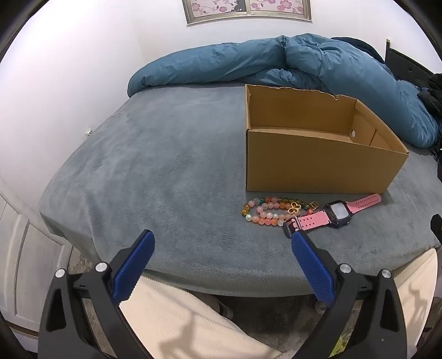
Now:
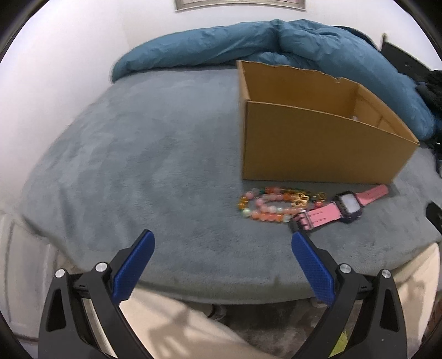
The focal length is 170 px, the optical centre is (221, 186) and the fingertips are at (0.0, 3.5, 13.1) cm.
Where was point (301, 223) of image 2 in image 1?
[293, 226]
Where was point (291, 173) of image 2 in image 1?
[287, 185]
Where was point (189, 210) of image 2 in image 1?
[203, 215]
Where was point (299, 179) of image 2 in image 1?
[296, 190]
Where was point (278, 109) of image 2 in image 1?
[273, 136]
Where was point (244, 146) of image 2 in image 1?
[246, 165]
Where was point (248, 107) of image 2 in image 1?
[248, 135]
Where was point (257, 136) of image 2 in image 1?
[257, 158]
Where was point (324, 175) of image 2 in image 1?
[316, 187]
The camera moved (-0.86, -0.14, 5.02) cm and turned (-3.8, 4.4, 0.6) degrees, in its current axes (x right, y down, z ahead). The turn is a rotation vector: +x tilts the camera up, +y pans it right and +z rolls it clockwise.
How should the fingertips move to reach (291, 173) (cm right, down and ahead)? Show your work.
In image 1: (287, 185)
Lens distortion: small
Without the rotation = (287, 185) rotated by (3.8, -4.4, -0.6) degrees = (272, 173)
Disparity in x = 272 − 291 = -19 px
Pixels from centre = 272 − 221 = 51 px
Depth = (focal length × move right − pixels from centre × move ahead) ÷ disparity = (170 × (-0.86) − 51 × 5.02) ÷ (-19) = (-146.2 − 256.02) ÷ (-19) = -402.22 ÷ (-19) = 21.2 cm
Right of the camera ≈ 9.4 cm
Down from the camera ≈ -1.7 cm
From the fingertips = (right, down, depth) − fingertips = (9.4, -1.7, 21.2) − (0.0, 3.5, 13.1) = (9.4, -5.2, 8.1) cm
Would closing now pinch that exact spot? no
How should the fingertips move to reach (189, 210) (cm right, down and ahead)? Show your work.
In image 1: (203, 215)
Lens distortion: small
Without the rotation = (203, 215) rotated by (3.8, -4.4, -0.6) degrees = (190, 204)
Disparity in y = 204 − 210 = -6 px, too small to triangulate
Depth by eye ≈ 20.2 cm
Right of the camera = (x − centre x) × depth ÷ focal length = (189 − 221) × 20.2 ÷ 170 = -3.8 cm
Down from the camera = (y − centre y) × depth ÷ focal length = (210 − 186) × 20.2 ÷ 170 = 2.9 cm
From the fingertips = (right, down, depth) − fingertips = (-3.8, 2.9, 20.2) − (0.0, 3.5, 13.1) = (-3.8, -0.6, 7.1) cm
Would closing now pinch that exact spot? no
